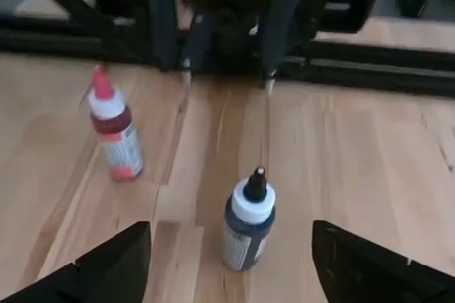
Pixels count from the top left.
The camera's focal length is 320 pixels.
Relative to my fingers, the dark food coloring bottle at column 251, row 205 is on my right.
Moving straight along its axis, the tool tip reaches the level of the dark food coloring bottle at column 251, row 205 after 8.5 cm.
